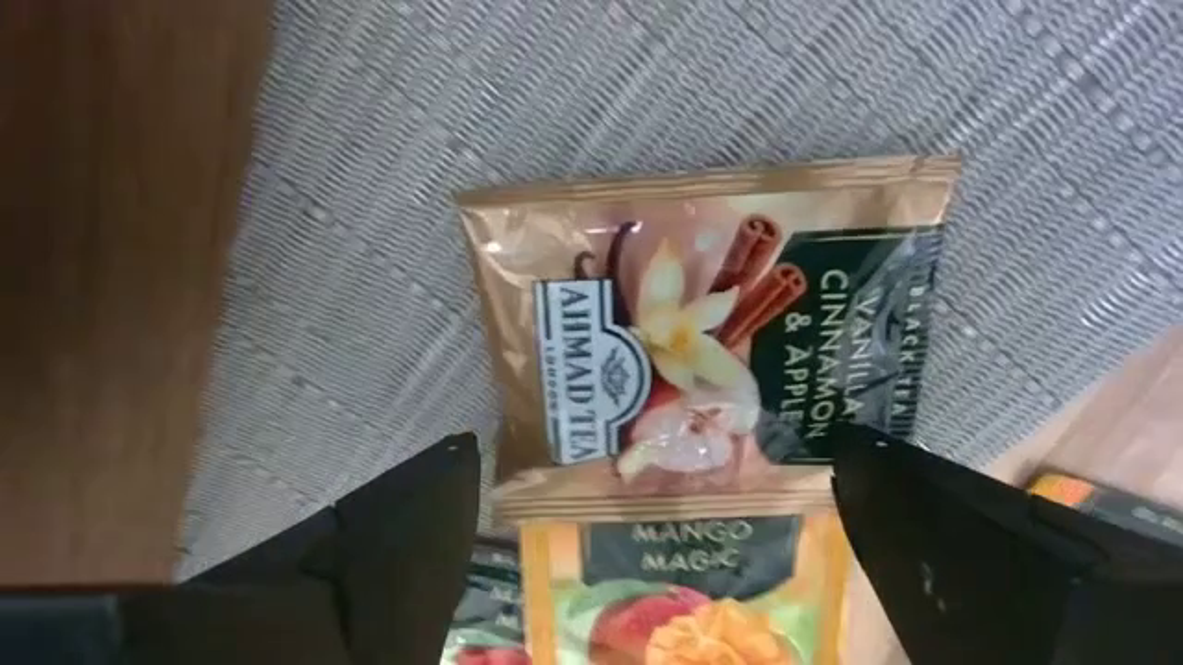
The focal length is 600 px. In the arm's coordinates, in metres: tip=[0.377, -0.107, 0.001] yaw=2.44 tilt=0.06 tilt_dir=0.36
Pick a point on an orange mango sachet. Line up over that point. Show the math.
Orange mango sachet: pixel (670, 590)
Where the gripper would land: (651, 443)
Offset right in the picture: about 0.004 m
Offset up in the picture: about -0.024 m
Picture right, in the arm's axes = (cos(yaw), sin(yaw)) = (cos(2.44), sin(2.44)) = (-0.764, 0.645)
Picture up, in the arm's axes = (-sin(yaw), cos(yaw)) = (-0.645, -0.764)
Move = offset right * picture right + offset up * picture up = 0.004 * (-0.764, 0.645) + (-0.024) * (-0.645, -0.764) = (0.012, 0.021) m
Goal = tip + move = (0.377, -0.107) + (0.012, 0.021) = (0.389, -0.086) m
Distance to move = sqrt(0.012^2 + 0.021^2) = 0.024 m
Lined up already (within 0.02 m)? 0.024 >= 0.02, so no
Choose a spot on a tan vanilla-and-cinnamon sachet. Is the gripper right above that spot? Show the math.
Tan vanilla-and-cinnamon sachet: pixel (712, 316)
Where the gripper would land: (651, 443)
Offset right in the picture: about 0.007 m
Offset up in the picture: about 0.028 m
Picture right, in the arm's axes = (cos(yaw), sin(yaw)) = (cos(2.44), sin(2.44)) = (-0.764, 0.645)
Picture up, in the arm's axes = (-sin(yaw), cos(yaw)) = (-0.645, -0.764)
Move = offset right * picture right + offset up * picture up = 0.007 * (-0.764, 0.645) + 0.028 * (-0.645, -0.764) = (-0.023, -0.017) m
Goal = tip + move = (0.377, -0.107) + (-0.023, -0.017) = (0.354, -0.124) m
Distance to move = sqrt((-0.023)^2 + (-0.017)^2) = 0.029 m
Lined up (within 0.02 m)? 0.029 >= 0.02, so no
